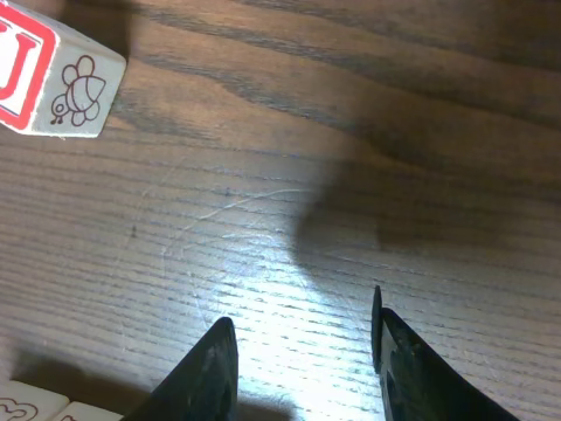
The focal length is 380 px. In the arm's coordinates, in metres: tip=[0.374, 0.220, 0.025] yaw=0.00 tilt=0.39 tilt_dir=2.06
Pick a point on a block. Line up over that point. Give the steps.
Block: at (30, 71)
Where the gripper would land: (314, 303)
Offset right in the image ~ -0.073 m
Offset up in the image ~ 0.070 m
Image right, in the arm's axes = (cos(yaw), sin(yaw)) = (cos(0.00), sin(0.00)) = (1.000, 0.000)
Image up, in the arm's axes = (-sin(yaw), cos(yaw)) = (0.000, 1.000)
Move = offset right * image right + offset up * image up = -0.073 * (1.000, 0.000) + 0.070 * (0.000, 1.000) = (-0.073, 0.070) m
New position = tip + move = (0.374, 0.220) + (-0.073, 0.070) = (0.301, 0.290) m
Length of the move = sqrt((-0.073)**2 + 0.070**2) = 0.101 m
Lined up before moving (within 0.02 m)? 0.101 >= 0.02, so no
